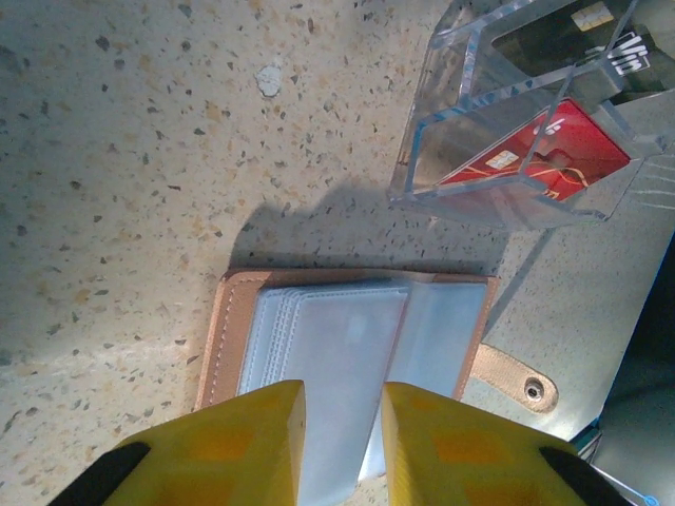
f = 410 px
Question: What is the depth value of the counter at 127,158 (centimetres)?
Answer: I'd say 9.3 cm.

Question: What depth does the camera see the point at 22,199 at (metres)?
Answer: It's about 0.083 m away.

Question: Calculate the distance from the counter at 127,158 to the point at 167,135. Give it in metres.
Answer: ~0.011 m

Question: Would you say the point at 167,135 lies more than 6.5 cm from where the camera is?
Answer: Yes

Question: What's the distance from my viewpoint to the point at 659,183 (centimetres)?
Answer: It's about 42.3 cm away.

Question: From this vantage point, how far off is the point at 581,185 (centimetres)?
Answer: Somewhere near 18.6 cm.

